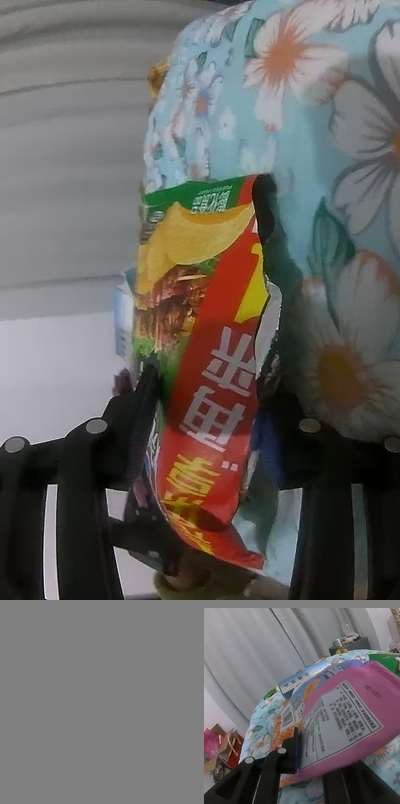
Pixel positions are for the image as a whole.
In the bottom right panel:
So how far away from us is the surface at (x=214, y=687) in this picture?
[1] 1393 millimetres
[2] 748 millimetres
[2] 748 millimetres
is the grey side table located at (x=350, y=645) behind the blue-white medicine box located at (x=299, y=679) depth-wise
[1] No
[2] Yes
[2] Yes
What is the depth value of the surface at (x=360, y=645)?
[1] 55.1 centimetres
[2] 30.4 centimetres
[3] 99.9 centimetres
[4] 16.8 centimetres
[3] 99.9 centimetres
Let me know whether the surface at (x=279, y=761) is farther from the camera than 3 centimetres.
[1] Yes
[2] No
[1] Yes
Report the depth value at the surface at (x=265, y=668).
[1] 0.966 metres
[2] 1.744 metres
[1] 0.966 metres
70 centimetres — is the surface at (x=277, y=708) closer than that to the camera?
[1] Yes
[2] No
[1] Yes
